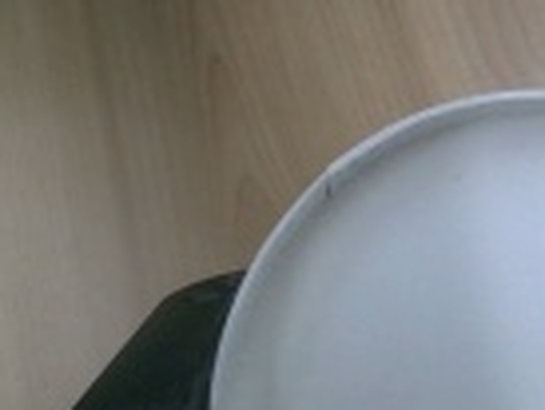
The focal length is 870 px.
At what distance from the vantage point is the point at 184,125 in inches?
14.88

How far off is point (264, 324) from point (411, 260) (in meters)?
0.014

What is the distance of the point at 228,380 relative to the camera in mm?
76

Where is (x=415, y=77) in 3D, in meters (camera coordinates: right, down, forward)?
(0.060, -0.053, 0.361)

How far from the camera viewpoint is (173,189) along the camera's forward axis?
368 millimetres

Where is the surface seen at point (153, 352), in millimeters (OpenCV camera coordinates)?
(-11, 14, 82)

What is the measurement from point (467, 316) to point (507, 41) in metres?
0.305

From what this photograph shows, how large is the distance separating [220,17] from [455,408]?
33.6 cm

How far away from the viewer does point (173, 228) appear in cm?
36.1

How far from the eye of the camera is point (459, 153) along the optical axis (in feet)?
0.252

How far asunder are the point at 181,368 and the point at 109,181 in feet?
0.994

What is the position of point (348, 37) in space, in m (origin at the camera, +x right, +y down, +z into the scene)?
(0.034, -0.070, 0.376)

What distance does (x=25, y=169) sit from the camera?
1.270 feet

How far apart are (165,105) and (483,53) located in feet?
0.443

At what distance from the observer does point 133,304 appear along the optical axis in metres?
0.353

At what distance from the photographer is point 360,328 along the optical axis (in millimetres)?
77

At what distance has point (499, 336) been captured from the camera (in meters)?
0.074
